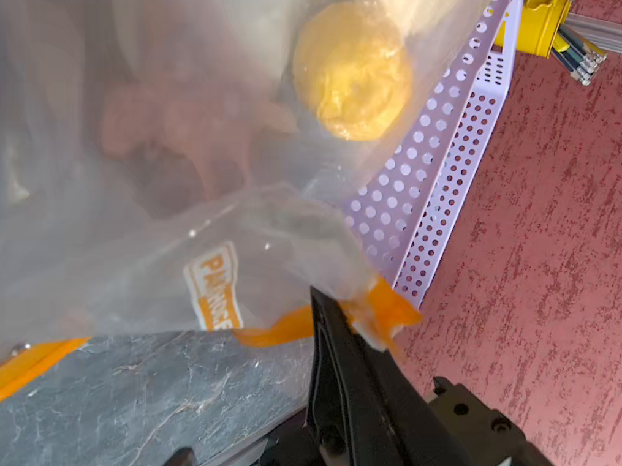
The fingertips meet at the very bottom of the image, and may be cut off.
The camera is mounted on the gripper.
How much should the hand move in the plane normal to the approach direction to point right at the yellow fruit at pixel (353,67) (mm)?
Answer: left 1 and up 61
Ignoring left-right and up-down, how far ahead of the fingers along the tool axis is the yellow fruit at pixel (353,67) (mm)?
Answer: 176
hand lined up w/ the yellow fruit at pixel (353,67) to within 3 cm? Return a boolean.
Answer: False
